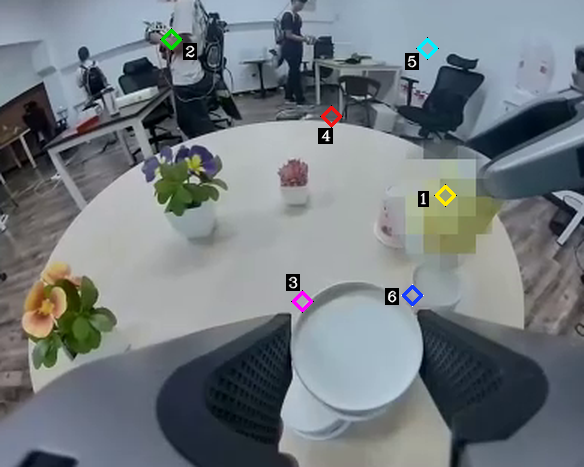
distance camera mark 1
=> Around 0.125 m.
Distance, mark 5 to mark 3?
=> Around 3.198 m.
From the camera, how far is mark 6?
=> Around 0.188 m.
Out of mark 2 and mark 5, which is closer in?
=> Mark 2.
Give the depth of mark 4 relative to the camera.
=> Around 2.928 m.
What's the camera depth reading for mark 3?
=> Around 0.292 m.
